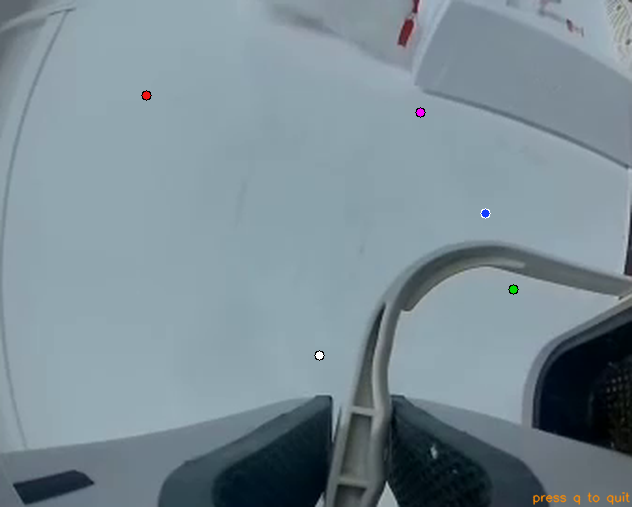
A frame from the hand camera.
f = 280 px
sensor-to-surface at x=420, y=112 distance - 60.7 centimeters
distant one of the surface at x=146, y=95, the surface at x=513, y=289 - The surface at x=146, y=95
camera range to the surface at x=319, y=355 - 63.1 centimeters
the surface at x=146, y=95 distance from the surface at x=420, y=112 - 73.2 centimeters
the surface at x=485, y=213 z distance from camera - 59.6 centimeters
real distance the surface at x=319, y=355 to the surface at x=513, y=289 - 50.0 centimeters
